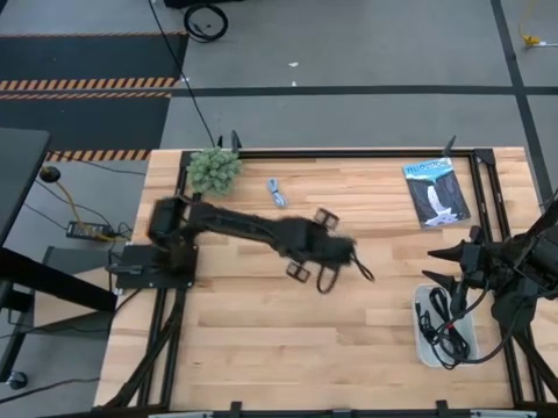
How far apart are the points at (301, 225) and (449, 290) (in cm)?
30.4
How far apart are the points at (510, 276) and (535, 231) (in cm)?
25.9
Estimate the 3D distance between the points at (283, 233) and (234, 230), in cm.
9.0
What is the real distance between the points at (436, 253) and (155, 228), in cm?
54.8
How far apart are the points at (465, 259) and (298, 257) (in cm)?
31.4
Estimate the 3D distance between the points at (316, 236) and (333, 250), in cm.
4.4
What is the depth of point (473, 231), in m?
0.727
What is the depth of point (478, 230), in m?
0.725
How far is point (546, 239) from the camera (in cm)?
62.2
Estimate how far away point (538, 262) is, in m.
0.619
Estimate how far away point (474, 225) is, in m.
0.732
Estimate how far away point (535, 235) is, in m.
0.862
